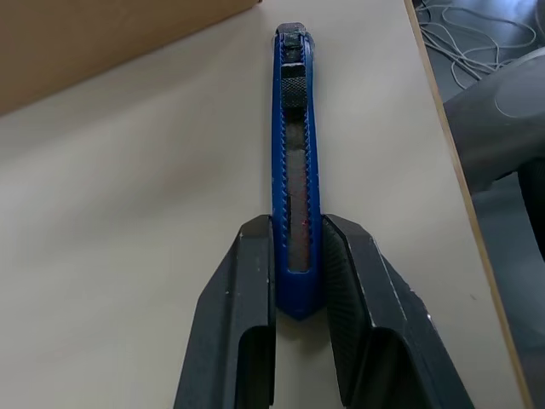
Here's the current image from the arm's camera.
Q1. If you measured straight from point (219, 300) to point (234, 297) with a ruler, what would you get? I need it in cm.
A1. 0.3 centimeters

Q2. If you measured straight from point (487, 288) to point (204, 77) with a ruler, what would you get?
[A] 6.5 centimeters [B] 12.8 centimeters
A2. B

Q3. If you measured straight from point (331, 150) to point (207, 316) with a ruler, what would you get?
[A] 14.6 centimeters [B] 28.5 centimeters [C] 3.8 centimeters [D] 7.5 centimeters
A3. D

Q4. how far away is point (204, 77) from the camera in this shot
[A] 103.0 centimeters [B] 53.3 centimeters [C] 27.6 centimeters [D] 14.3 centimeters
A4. D

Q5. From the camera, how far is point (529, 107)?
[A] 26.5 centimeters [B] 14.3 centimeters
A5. A

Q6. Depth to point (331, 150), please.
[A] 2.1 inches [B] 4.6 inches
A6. B

